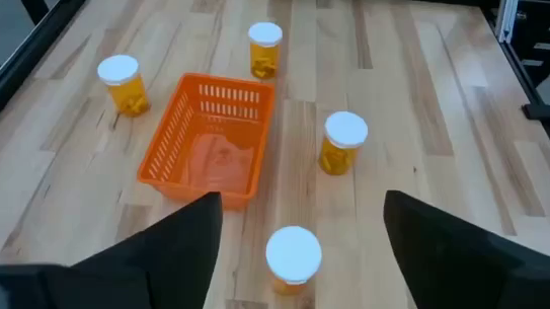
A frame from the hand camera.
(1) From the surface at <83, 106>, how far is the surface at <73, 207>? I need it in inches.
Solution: approx. 6 inches
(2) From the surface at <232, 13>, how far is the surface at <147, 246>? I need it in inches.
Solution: approx. 22 inches
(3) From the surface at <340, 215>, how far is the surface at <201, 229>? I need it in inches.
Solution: approx. 11 inches
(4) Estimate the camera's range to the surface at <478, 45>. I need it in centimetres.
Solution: approx. 56 centimetres
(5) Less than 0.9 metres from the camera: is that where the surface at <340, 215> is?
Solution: yes
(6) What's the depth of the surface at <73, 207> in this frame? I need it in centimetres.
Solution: approx. 35 centimetres
